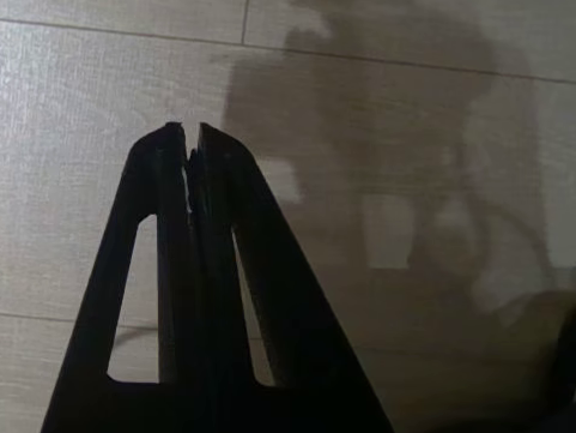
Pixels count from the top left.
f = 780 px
Input: Let me know the depth of the spot at <66, 229>.
[A] 9 inches [B] 4 inches [C] 20 inches [D] 2 inches
Output: C
Input: Which is more close to camera, the spot at <167, 62> or the spot at <546, 355>?
[A] the spot at <167, 62> [B] the spot at <546, 355>
Output: A
Input: What's the depth of the spot at <456, 212> in this frame?
[A] 11 inches [B] 3 inches [C] 6 inches [D] 22 inches
Output: D
Input: What's the distance to the spot at <8, 362> from the camera position?
[A] 20 inches [B] 13 inches
Output: A
